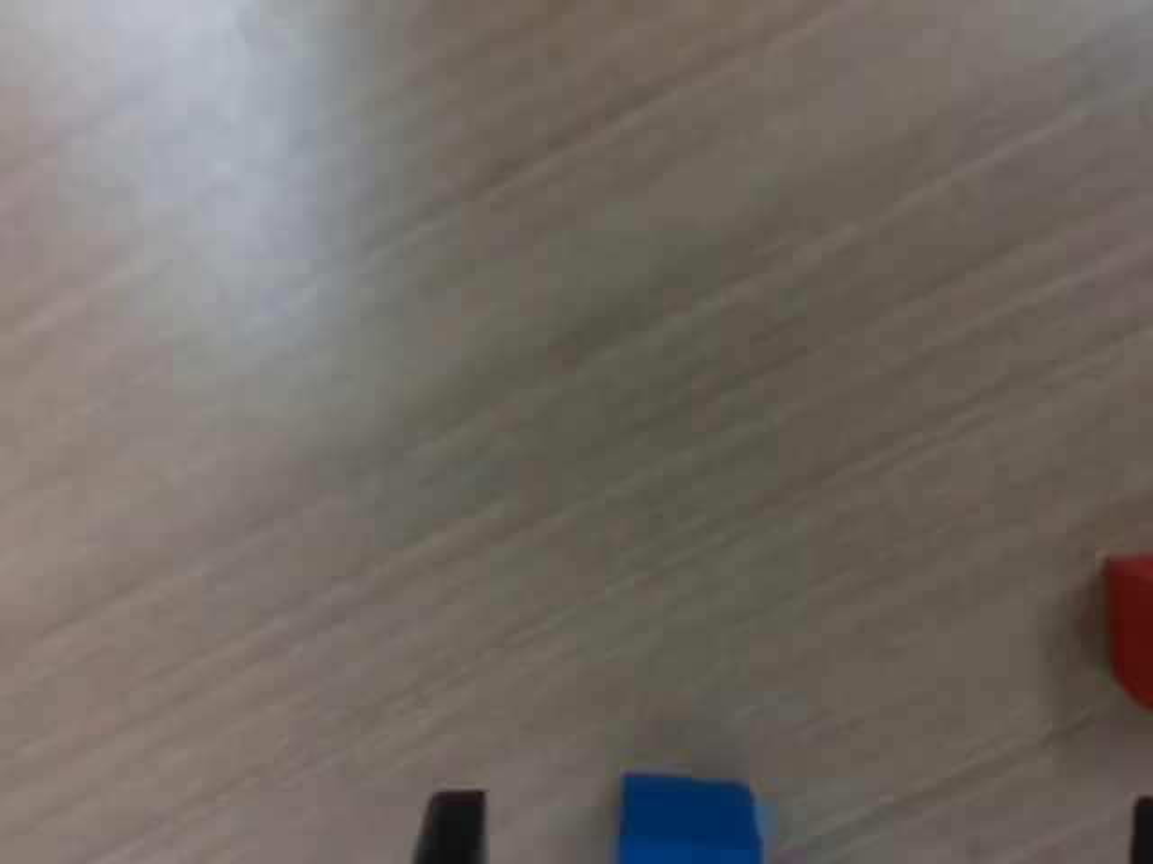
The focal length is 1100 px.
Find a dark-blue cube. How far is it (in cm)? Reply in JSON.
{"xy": [678, 819], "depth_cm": 20.1}
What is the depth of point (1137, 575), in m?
0.20
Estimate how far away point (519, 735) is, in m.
0.22
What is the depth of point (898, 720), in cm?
21.4
